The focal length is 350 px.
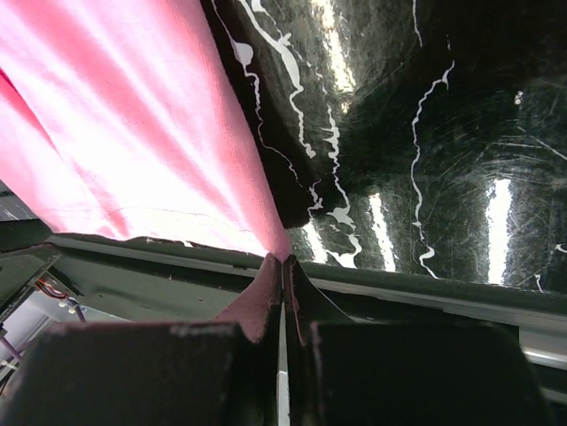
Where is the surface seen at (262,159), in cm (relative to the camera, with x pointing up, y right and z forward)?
(2.2, -0.9, 13.4)

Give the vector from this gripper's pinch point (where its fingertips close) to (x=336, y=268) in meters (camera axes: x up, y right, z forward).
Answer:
(-0.006, 0.026, 0.022)

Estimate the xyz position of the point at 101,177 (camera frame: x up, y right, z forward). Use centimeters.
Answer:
(2.0, -9.5, 17.7)

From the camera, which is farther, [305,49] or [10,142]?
[10,142]

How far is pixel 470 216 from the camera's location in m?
0.114

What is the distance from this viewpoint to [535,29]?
7.3cm

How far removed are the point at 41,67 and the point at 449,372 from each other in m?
0.171

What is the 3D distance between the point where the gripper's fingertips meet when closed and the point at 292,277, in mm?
36

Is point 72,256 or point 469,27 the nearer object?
point 469,27

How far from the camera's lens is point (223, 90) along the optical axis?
4.29 inches

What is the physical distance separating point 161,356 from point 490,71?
0.091 meters

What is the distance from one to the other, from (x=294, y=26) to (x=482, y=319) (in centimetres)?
14.6

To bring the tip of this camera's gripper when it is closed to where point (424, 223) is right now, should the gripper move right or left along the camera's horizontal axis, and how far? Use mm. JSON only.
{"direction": "right", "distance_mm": 51}

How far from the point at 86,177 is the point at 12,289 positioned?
0.133 m

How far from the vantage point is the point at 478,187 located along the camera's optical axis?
105mm

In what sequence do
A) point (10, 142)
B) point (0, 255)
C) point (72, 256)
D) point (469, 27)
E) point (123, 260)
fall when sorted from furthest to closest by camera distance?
point (72, 256) → point (123, 260) → point (0, 255) → point (10, 142) → point (469, 27)

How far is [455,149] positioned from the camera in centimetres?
9.9

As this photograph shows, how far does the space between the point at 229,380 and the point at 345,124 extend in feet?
0.295

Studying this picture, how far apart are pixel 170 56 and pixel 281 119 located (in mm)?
39

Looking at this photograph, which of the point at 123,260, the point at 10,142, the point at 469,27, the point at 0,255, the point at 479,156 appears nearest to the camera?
the point at 469,27

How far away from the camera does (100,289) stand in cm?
37.7

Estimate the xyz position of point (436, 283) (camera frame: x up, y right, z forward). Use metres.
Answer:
(-0.029, 0.065, 0.150)

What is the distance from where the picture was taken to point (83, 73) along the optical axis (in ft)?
0.423

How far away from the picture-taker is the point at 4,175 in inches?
9.17

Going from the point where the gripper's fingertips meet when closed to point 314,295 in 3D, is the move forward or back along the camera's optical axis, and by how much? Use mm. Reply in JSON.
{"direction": "back", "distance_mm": 51}

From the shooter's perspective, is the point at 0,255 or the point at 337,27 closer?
the point at 337,27

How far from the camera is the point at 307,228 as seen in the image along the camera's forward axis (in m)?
0.154
